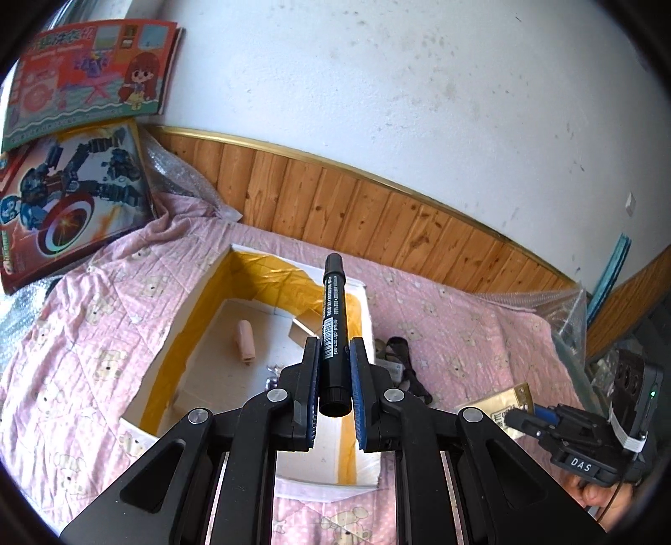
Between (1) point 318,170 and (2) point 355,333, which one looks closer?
(2) point 355,333

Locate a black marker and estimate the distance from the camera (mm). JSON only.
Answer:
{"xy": [333, 330], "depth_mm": 128}

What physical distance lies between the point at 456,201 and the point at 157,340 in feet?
2.468

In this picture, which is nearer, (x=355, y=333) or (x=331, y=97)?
(x=355, y=333)

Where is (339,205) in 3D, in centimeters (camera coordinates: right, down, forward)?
(1.8, -19.1, 66.1)

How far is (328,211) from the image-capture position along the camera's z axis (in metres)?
0.672

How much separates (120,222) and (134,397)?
462 millimetres

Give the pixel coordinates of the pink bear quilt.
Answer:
[84,318]

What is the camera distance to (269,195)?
25.71 inches

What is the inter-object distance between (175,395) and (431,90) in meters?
0.779

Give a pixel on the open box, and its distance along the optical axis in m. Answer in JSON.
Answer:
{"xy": [193, 293], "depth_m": 0.283}

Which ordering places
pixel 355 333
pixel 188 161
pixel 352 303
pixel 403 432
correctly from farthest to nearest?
1. pixel 188 161
2. pixel 352 303
3. pixel 355 333
4. pixel 403 432

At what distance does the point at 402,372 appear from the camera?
1.340ft

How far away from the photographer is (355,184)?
2.060 feet

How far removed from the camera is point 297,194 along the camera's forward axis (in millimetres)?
650

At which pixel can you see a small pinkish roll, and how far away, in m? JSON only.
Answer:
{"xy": [245, 342], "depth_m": 0.350}

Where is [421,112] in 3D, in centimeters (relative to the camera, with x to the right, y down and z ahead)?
(22.0, -40.6, 51.4)

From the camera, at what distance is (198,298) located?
30.1 centimetres

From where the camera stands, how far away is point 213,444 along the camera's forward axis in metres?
0.062

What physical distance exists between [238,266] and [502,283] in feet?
2.725

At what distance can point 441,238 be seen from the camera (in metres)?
0.695
